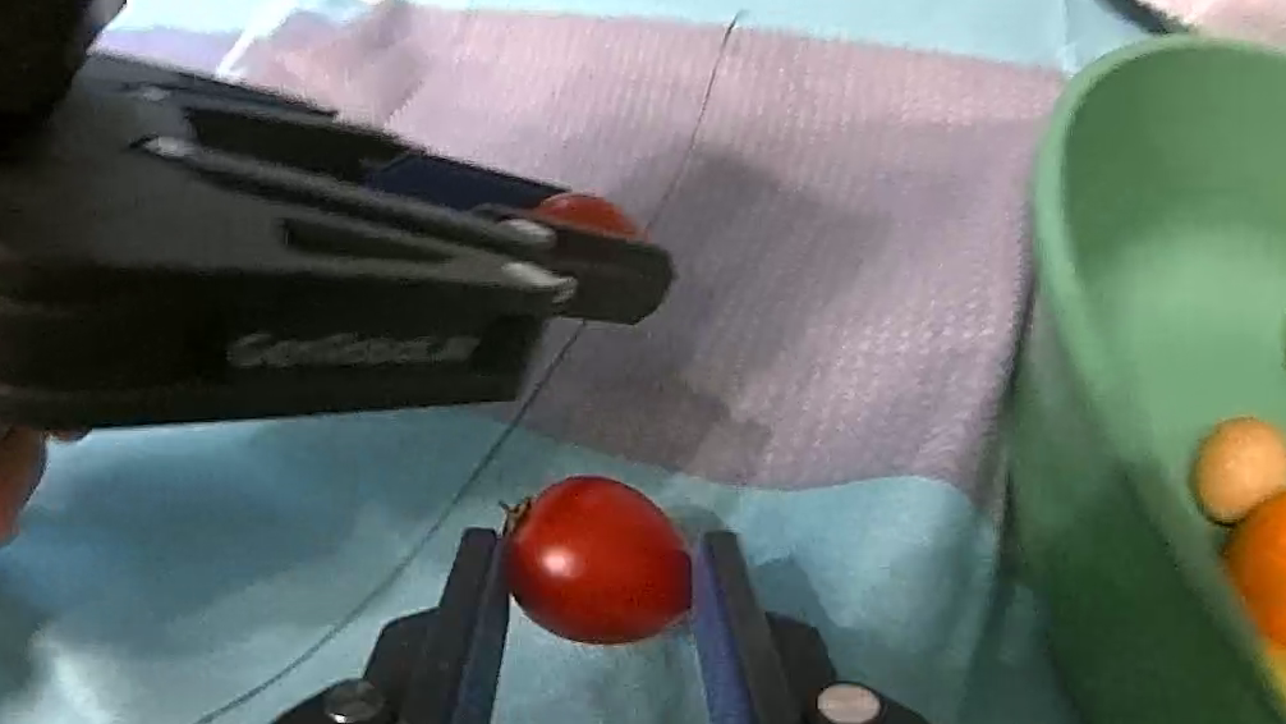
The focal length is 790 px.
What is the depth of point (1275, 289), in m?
0.169
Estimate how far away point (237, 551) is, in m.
0.175
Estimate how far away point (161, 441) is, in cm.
20.0
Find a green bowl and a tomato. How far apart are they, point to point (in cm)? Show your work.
Green bowl: at (1203, 177), depth ~ 16.5 cm
Tomato: at (600, 569), depth ~ 11.5 cm
Gap across the image ~ 18.3 cm
Depth gap = 16.5 - 11.5 = 5.0 cm
Straight-line distance = sqrt(gap across the image**2 + depth gap**2) = sqrt(18.3**2 + 5.0**2) = 19.0 cm
